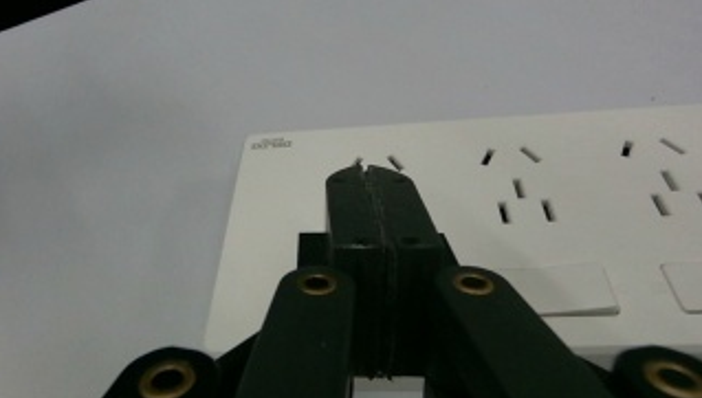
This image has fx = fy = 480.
Where along the depth axis is the surface at (465, 324), counting from the camera?
A: 5.0 inches
B: 2.5 inches
B

Where along the depth axis is the surface at (604, 23), counting from the camera?
A: 9.7 inches
B: 31.5 inches
C: 56.7 inches
D: 17.5 inches
A

Where along the depth axis is the surface at (51, 326), counting from the camera?
A: 4.4 inches
B: 6.4 inches
C: 13.5 inches
D: 9.3 inches
B

Where along the depth axis is the surface at (95, 390), counting from the camera?
A: 3.3 inches
B: 10.2 inches
C: 5.8 inches
D: 1.8 inches
C

Where along the depth axis is the surface at (146, 212), counting from the camera?
A: 22.7 inches
B: 13.1 inches
C: 39.3 inches
D: 7.6 inches
D

Where along the depth axis is the surface at (439, 361), counting from the camera?
A: 2.9 inches
B: 0.6 inches
C: 1.3 inches
A

